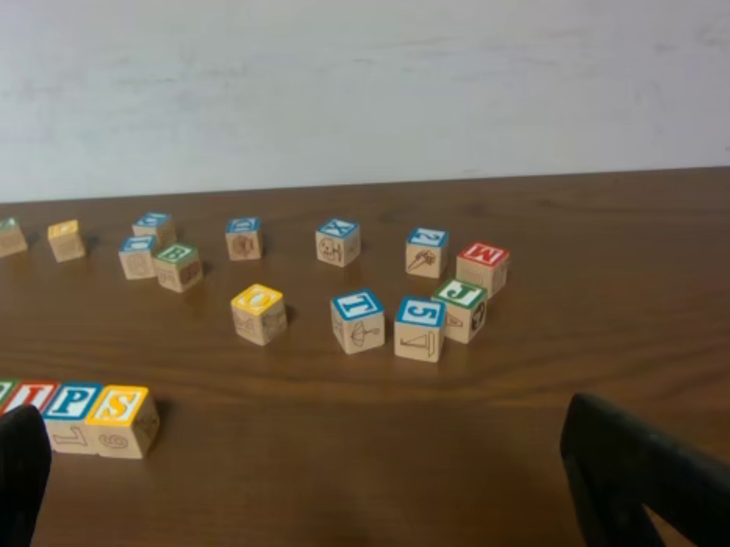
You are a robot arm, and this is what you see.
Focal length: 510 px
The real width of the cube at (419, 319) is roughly 1.2 in.
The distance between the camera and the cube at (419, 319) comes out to 13.3 in.
